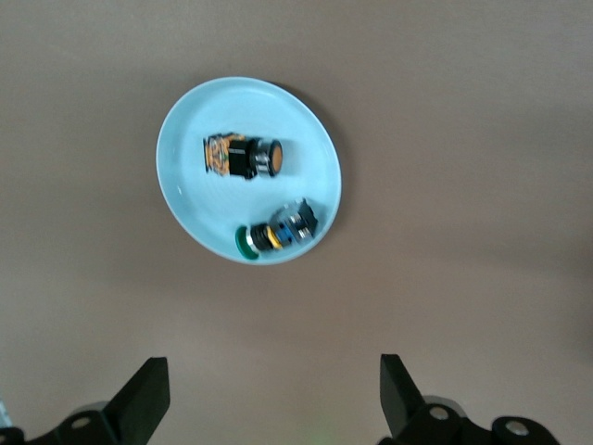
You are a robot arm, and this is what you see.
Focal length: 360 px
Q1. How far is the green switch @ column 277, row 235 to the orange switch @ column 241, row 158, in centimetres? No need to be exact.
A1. 8

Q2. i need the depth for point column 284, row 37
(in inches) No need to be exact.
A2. 12

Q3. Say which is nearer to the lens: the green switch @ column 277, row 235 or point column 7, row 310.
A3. green switch @ column 277, row 235

